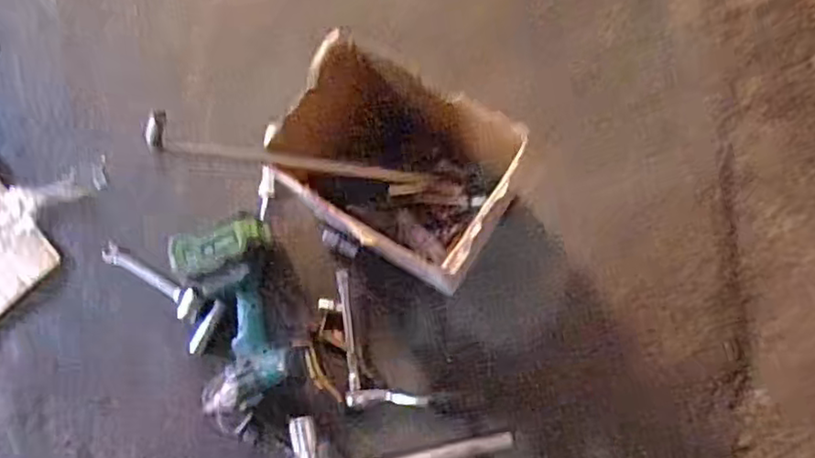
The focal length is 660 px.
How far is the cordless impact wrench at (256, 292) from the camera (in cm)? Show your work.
Edges: (218, 224), (259, 400)
Physical size across the line of sight ≈ 26.1 cm
Size in pixels = sqrt((259 - 218)^2 + (400 - 224)^2) = 181 px
Distance = focal length * physical size / size in pixels = 660 * 26.1 / 181 = 95.2 cm
